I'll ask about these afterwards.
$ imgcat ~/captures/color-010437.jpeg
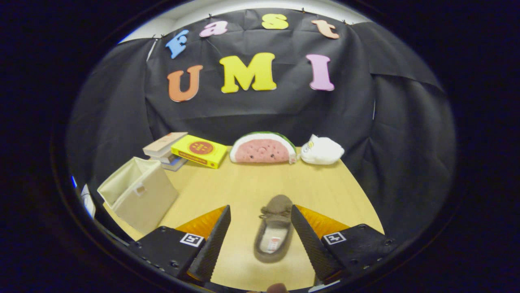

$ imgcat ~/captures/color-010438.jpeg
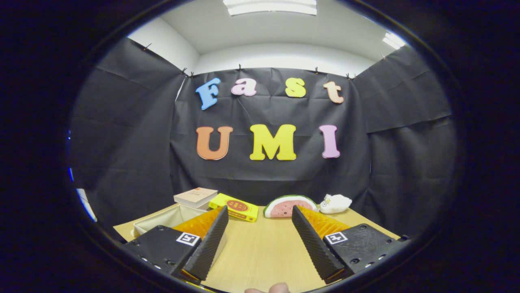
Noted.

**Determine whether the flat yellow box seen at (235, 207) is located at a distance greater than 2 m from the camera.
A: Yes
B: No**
B: No

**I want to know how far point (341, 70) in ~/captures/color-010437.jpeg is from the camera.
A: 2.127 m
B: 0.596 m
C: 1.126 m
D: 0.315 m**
B: 0.596 m

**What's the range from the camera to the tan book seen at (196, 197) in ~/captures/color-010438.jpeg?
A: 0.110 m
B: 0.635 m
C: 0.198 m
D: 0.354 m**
B: 0.635 m

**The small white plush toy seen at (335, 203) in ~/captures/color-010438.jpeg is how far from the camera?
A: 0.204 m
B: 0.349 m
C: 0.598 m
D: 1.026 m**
C: 0.598 m

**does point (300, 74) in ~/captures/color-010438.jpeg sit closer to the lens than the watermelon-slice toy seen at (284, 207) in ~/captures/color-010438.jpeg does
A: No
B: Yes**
A: No

